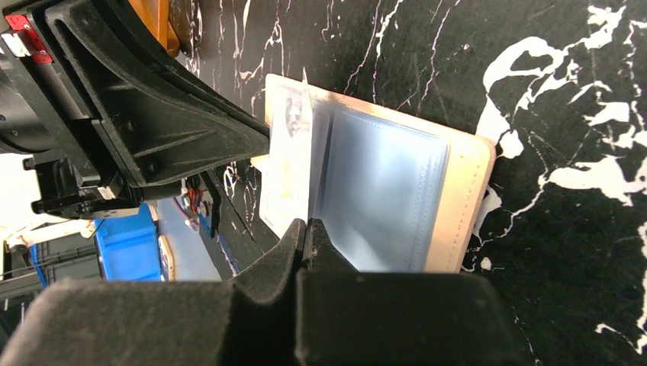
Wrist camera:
**Question:** Which one is farther, camera-wise: the spot at (269,280) or the spot at (515,190)?
**Answer:** spot at (515,190)

**Question:** Which is farther out, the spot at (579,121) or the spot at (185,62)?
**Answer:** spot at (185,62)

**Question:** In this photo, does the spot at (504,185) lie less than 2 in from the point the shot was taken from?
**Answer:** no

**Question:** Give the depth of the spot at (46,172) relative to the camera. Use inches.
**Answer:** 12.9

